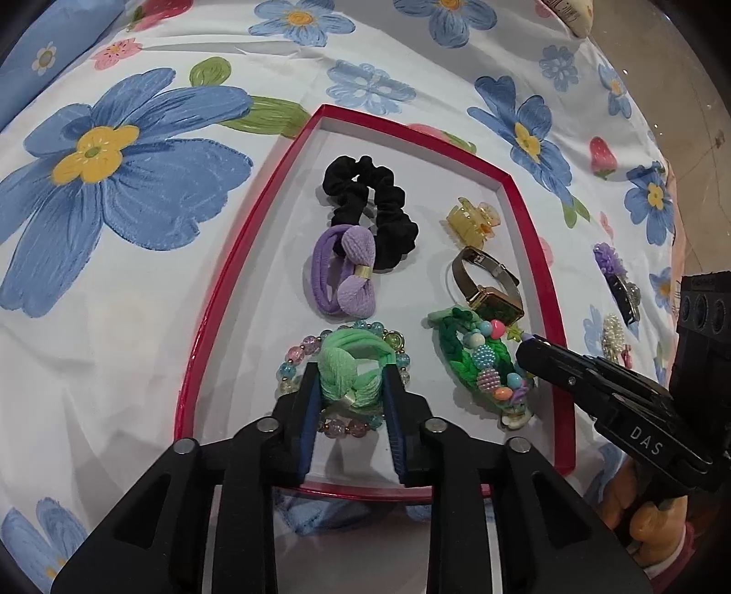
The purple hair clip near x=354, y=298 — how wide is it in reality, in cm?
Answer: About 3.2 cm across.
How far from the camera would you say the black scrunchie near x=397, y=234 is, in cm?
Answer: I'd estimate 16.9 cm.
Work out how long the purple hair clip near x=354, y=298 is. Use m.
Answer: 0.047 m or so.
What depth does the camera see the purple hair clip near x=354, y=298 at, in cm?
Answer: Approximately 14.3 cm.
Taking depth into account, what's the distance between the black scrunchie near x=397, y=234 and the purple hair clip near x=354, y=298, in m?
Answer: roughly 0.054 m
